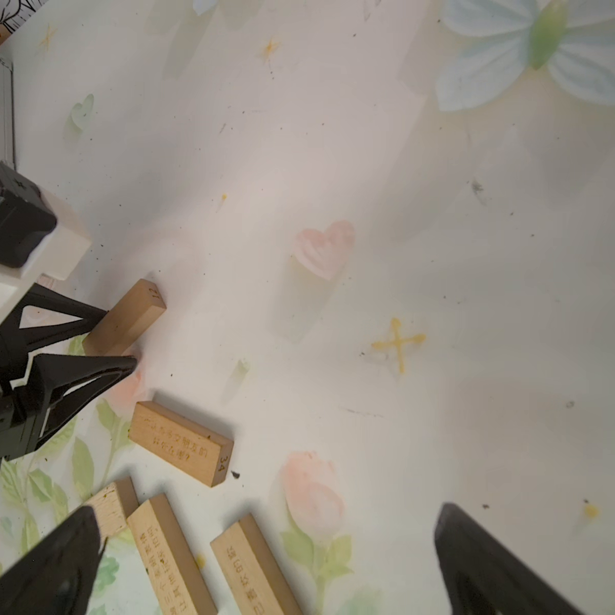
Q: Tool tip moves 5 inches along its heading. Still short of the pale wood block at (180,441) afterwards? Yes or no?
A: No.
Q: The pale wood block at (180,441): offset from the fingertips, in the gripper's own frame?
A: Left: 2.2 inches, down: 2.9 inches, forward: 4.0 inches.
